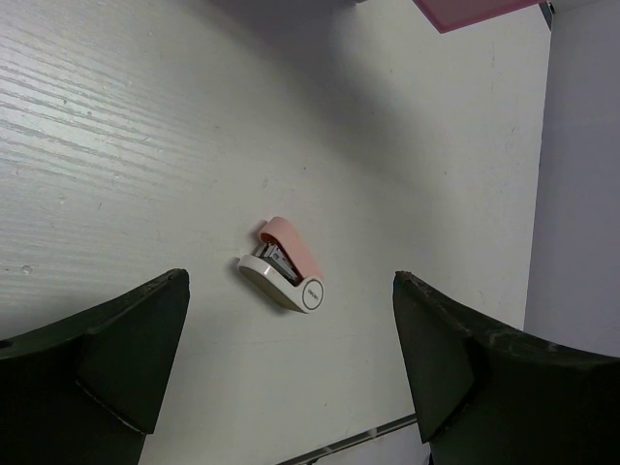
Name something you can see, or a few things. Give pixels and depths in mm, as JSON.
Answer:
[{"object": "pink-and-white stapler", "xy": [282, 276], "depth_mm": 240}]

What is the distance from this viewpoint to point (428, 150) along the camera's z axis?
0.414 metres

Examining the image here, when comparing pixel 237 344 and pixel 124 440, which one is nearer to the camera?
pixel 124 440

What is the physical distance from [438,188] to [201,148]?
0.984ft

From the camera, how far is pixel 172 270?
0.144 m

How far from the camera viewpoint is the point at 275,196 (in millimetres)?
266

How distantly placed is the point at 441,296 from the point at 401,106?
0.992 ft

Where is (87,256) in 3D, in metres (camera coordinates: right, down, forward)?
(-0.105, 0.010, 0.185)

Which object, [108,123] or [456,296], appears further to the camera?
[456,296]

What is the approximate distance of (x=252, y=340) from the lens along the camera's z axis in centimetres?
25.8

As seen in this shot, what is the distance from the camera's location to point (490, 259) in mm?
565

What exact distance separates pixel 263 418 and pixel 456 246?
1.066 ft

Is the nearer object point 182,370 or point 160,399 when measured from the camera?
point 160,399

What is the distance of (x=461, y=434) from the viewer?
0.084m

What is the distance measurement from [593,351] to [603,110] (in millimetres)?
440

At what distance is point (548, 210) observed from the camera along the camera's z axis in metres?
0.733

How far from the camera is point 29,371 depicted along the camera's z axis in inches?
2.57

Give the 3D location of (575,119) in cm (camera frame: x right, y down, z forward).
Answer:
(52.9, -22.5, 72.7)
